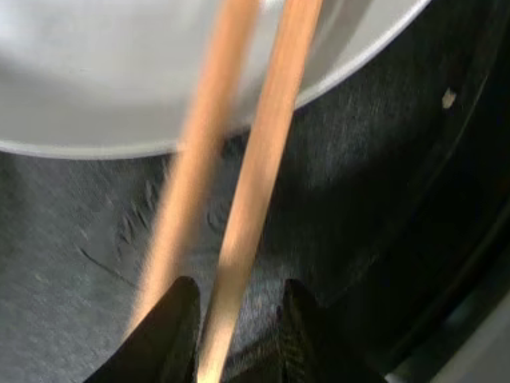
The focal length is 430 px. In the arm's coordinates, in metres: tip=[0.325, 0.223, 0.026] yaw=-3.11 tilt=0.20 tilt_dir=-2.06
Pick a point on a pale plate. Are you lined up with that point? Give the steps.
Pale plate: pixel (14, 23)
Spot straight below the gripper: (224, 227)
Gap right in the image: about -0.055 m
Gap up in the image: about 0.059 m
Image right, in the arm's axes = (cos(yaw), sin(yaw)) = (cos(-3.11), sin(-3.11)) = (-1.000, -0.032)
Image up, in the arm's axes = (-sin(yaw), cos(yaw)) = (0.032, -1.000)
Move = gap right * image right + gap up * image up = -0.055 * (-1.000, -0.032) + 0.059 * (0.032, -1.000) = (0.057, -0.057) m
New position = tip + move = (0.325, 0.223) + (0.057, -0.057) = (0.382, 0.166) m
Distance to move = sqrt(0.057^2 + (-0.057)^2) = 0.081 m
Lined up (within 0.02 m)? 0.081 >= 0.02, so no
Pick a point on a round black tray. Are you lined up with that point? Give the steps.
Round black tray: pixel (14, 251)
Spot straight below the gripper: (224, 227)
Gap right in the image: about -0.062 m
Gap up in the image: about -0.007 m
Image right, in the arm's axes = (cos(yaw), sin(yaw)) = (cos(-3.11), sin(-3.11)) = (-1.000, -0.032)
Image up, in the arm's axes = (-sin(yaw), cos(yaw)) = (0.032, -1.000)
Move = gap right * image right + gap up * image up = -0.062 * (-1.000, -0.032) + (-0.007) * (0.032, -1.000) = (0.062, 0.009) m
New position = tip + move = (0.325, 0.223) + (0.062, 0.009) = (0.387, 0.232) m
Distance to move = sqrt(0.062^2 + 0.009^2) = 0.063 m
Lined up (within 0.02 m)? 0.063 >= 0.02, so no
